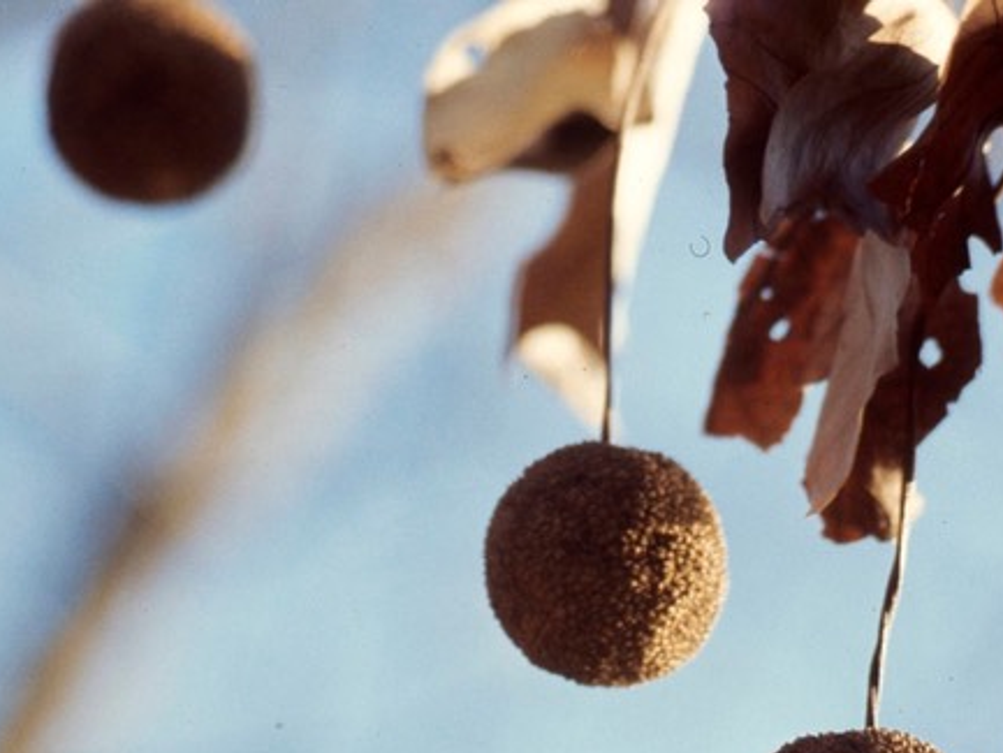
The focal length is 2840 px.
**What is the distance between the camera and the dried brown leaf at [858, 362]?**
The camera is 31.2 cm from the dried brown leaf at [858, 362].

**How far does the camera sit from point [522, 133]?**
It's roughly 38.4 cm from the lens.

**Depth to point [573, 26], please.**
That's 38.6 cm.

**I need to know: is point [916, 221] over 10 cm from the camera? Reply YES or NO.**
YES.

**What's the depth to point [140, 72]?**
Close to 40.8 cm.

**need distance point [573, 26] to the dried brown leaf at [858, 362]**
Roughly 9.3 cm.

